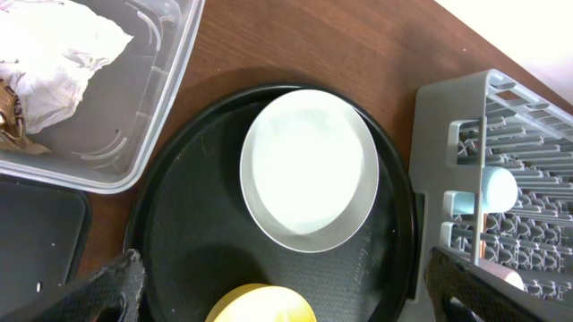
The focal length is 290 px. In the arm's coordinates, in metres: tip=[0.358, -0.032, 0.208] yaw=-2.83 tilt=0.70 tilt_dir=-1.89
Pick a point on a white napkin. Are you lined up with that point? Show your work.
White napkin: pixel (54, 54)
Where the gripper would land, going straight down: (189, 212)
Gap right in the image ≈ -0.111 m
Gap up in the image ≈ 0.126 m
Image right, in the arm's axes = (cos(yaw), sin(yaw)) = (cos(-2.83), sin(-2.83)) = (-0.952, -0.307)
Image up, in the arm's axes = (-sin(yaw), cos(yaw)) = (0.307, -0.952)
Move = gap right * image right + gap up * image up = -0.111 * (-0.952, -0.307) + 0.126 * (0.307, -0.952) = (0.144, -0.086) m
Goal = tip + move = (0.358, -0.032) + (0.144, -0.086) = (0.502, -0.118) m
Length of the move = sqrt(0.144^2 + (-0.086)^2) = 0.168 m
Lined up (within 0.02 m)? 0.168 >= 0.02, so no
